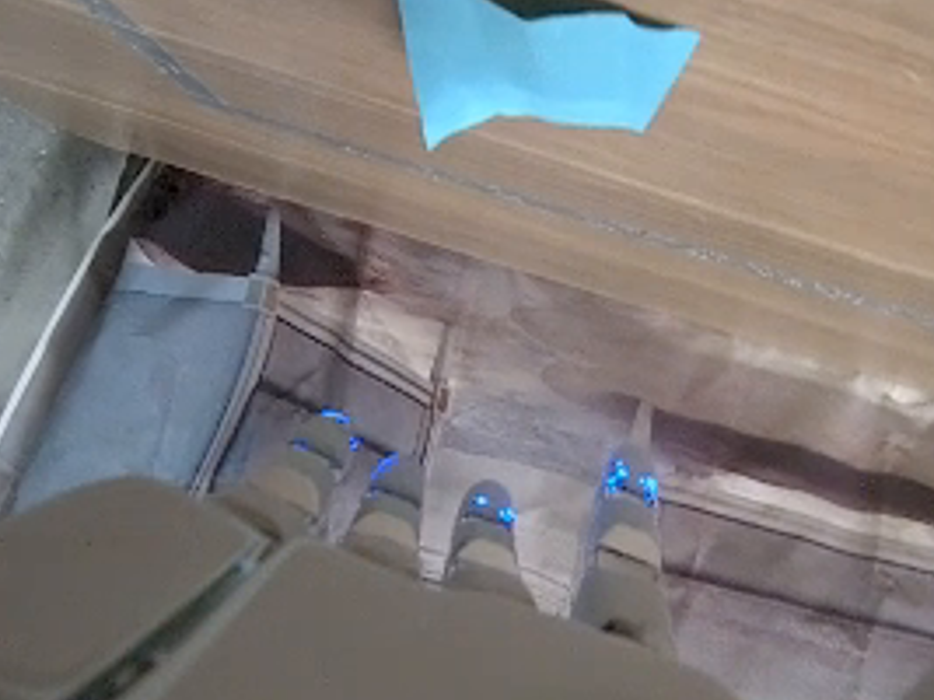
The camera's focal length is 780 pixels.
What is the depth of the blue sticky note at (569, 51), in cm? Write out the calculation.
Actual span ≈ 8.2 cm
Edges: (410, 65), (699, 41)
Span in the image = √((699 − 410)² + (65 − 41)²) = 290 px
Distance from the camera = focal length × actual span / span in the image = 780 × 8.2 / 290 = 22.1 cm
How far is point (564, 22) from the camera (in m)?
0.19
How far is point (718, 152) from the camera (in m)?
0.27
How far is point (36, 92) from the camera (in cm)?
51.1
